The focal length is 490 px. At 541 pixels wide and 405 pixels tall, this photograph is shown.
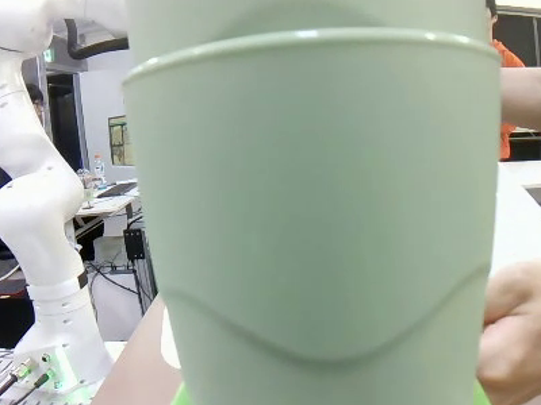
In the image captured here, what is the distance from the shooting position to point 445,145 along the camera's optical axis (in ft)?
0.216

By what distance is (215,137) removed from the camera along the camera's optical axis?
65 millimetres

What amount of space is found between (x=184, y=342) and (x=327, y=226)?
0.035 meters

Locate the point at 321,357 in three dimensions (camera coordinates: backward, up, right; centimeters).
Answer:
(-7.0, -2.3, 0.7)

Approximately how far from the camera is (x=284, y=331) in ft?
0.228

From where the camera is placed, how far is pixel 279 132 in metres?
0.062

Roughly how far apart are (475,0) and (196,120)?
1.84 inches

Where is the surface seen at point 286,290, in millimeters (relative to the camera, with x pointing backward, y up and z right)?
(-68, -12, 2)

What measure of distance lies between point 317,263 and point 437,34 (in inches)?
1.40

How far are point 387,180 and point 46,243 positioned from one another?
987mm

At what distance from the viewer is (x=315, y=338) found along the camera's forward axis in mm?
69

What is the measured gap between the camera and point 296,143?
0.062 m

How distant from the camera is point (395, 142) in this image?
0.206 feet

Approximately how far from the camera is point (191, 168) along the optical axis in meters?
0.068

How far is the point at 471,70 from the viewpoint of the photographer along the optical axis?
6.6 cm

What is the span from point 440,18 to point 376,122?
19 mm

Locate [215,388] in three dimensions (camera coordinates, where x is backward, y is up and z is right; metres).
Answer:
(-0.079, -0.031, -0.009)
